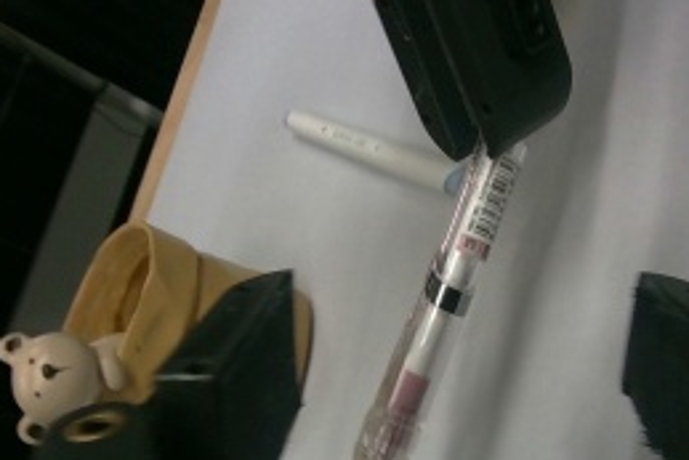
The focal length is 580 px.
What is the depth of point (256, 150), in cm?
34.7
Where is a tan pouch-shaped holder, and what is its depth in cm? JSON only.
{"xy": [152, 285], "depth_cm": 19.9}
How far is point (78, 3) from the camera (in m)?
1.990
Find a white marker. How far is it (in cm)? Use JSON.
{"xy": [426, 168], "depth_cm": 22.0}
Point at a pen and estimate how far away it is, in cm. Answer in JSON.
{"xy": [424, 349], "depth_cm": 12.7}
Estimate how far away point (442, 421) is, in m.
0.192
